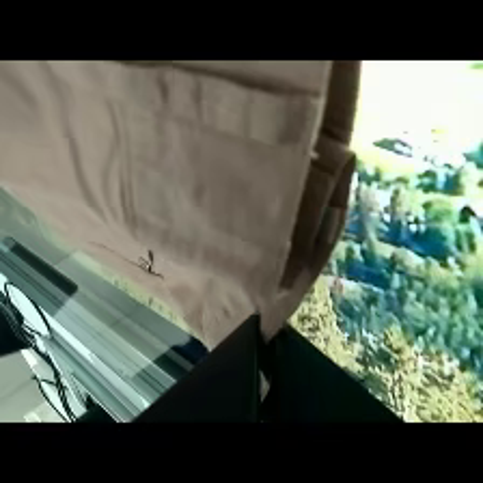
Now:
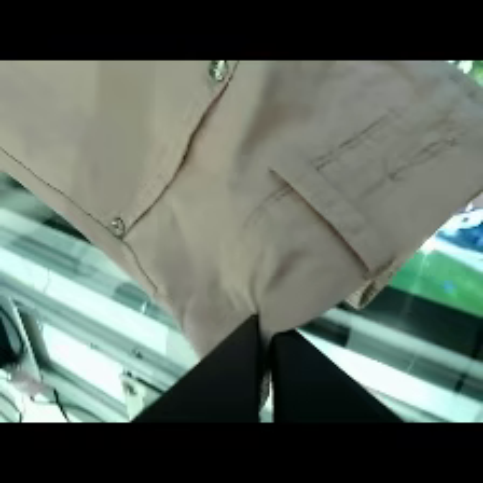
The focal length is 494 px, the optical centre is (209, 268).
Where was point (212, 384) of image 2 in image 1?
on the gripper
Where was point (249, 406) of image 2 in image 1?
on the gripper
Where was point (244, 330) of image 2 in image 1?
on the gripper
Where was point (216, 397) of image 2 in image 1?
on the gripper
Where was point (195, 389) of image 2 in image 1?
on the gripper
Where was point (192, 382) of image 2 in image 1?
on the gripper
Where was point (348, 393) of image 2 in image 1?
on the gripper
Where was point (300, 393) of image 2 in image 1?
on the gripper
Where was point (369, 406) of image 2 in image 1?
on the gripper
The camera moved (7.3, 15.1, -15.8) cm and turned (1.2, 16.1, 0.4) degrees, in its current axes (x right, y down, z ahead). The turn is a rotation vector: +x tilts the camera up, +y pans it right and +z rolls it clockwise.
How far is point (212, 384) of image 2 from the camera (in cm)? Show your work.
In image 1: it moves with the camera, so can't triangulate
Depth by eye ≈ 11.4 cm
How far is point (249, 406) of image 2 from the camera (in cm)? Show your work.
In image 1: it moves with the camera, so can't triangulate
Depth by eye ≈ 10.6 cm
